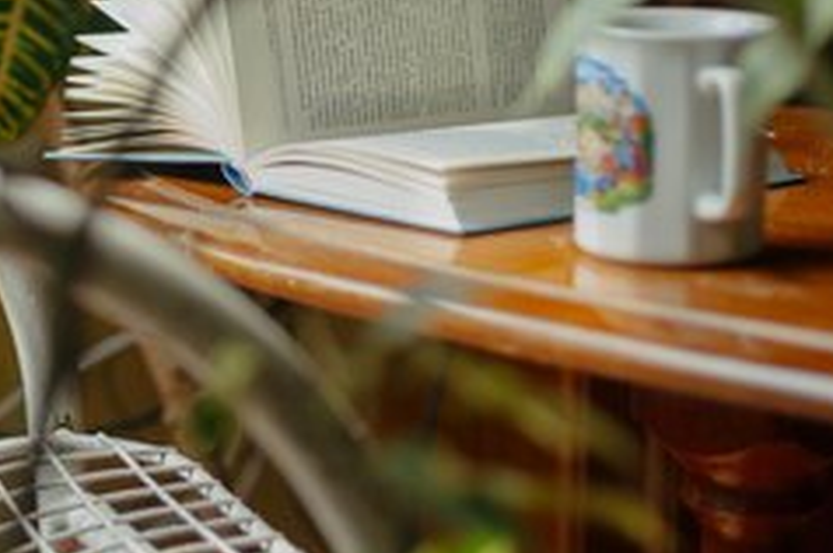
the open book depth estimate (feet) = 6
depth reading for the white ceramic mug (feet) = 5
